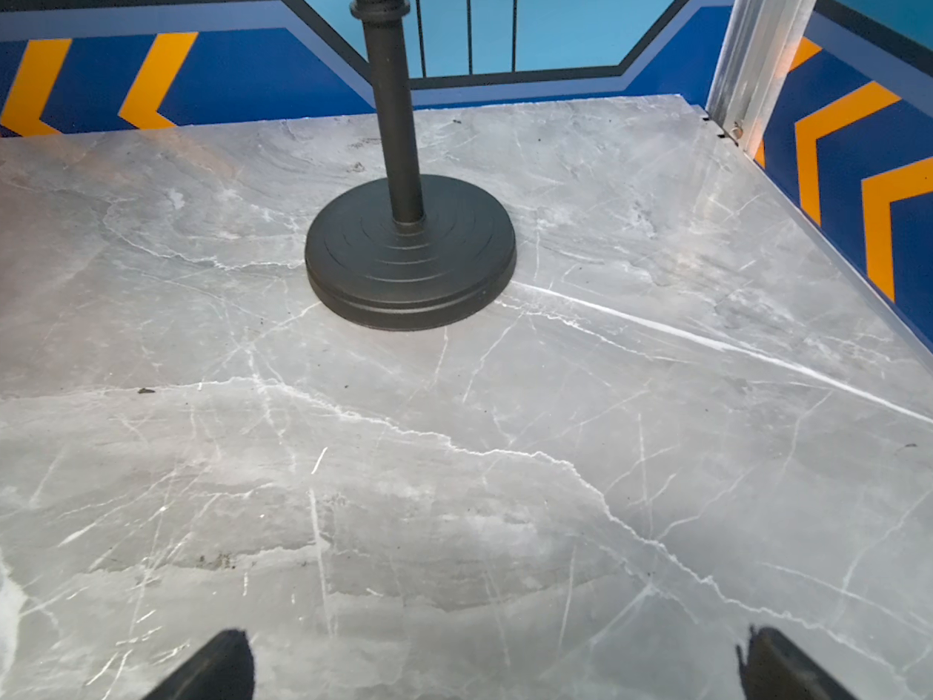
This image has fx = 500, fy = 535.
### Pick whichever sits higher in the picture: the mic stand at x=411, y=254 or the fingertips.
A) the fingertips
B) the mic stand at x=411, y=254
B

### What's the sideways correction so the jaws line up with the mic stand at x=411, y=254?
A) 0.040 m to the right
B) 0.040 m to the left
B

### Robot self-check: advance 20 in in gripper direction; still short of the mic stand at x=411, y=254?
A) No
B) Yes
A

